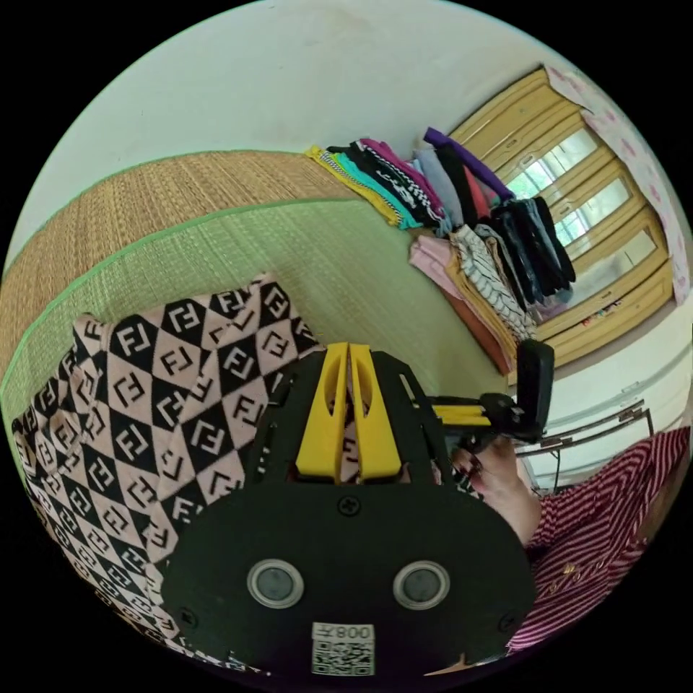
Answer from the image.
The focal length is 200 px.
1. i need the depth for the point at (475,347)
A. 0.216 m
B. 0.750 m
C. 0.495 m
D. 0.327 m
C
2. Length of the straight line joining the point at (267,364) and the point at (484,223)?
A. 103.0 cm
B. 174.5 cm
A
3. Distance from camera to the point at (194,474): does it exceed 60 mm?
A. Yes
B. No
A
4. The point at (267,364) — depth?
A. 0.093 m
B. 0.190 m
B
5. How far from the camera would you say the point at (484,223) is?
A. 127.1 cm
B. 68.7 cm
B
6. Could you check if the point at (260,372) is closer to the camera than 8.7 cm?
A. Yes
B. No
B
